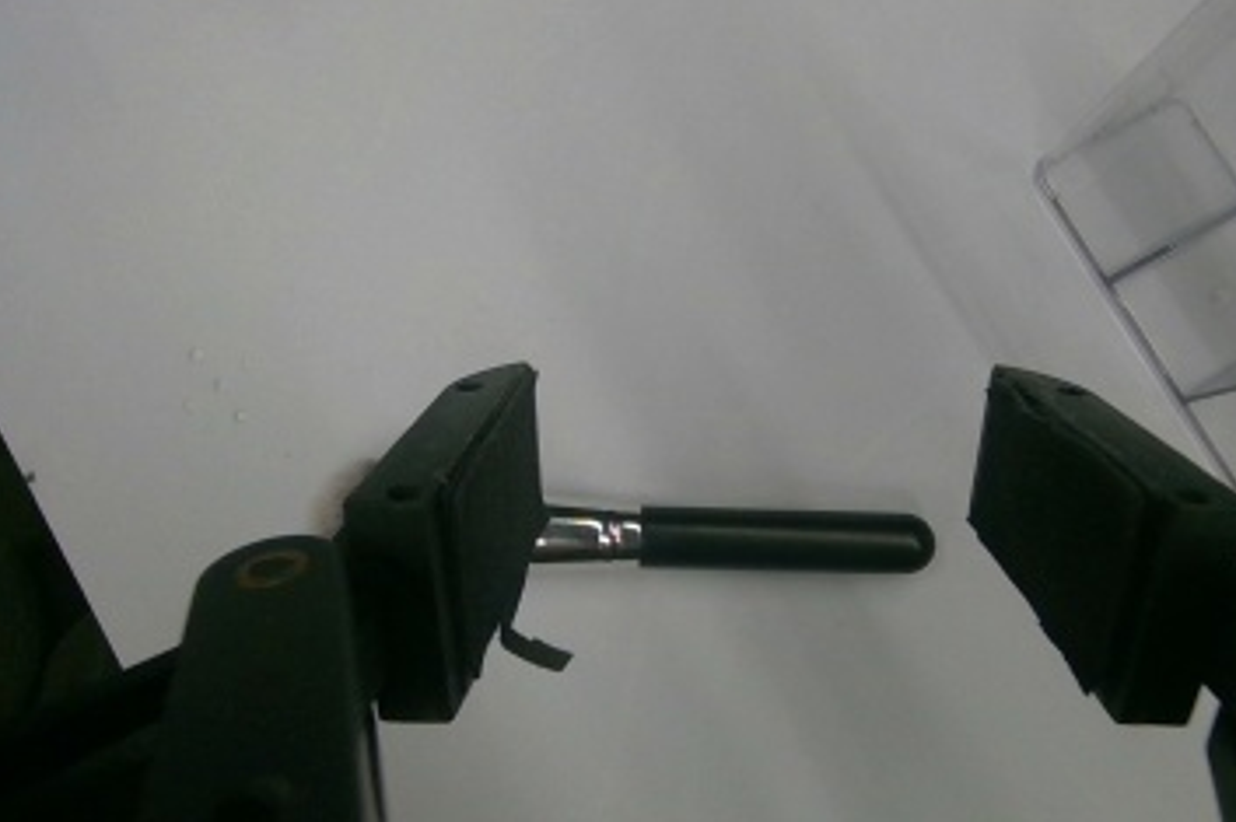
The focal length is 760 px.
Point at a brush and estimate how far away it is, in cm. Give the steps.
Location: (782, 543)
Edges: (734, 569), (736, 509)
Apparent size = sqrt((736 - 734)**2 + (569 - 509)**2) = 60 px
Physical size ~ 1.5 cm
Depth = focal length * physical size / apparent size = 760 * 1.5 / 60 = 19.0 cm
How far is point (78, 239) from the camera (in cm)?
21.7
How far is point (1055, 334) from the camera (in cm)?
22.8
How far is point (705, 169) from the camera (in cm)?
23.0
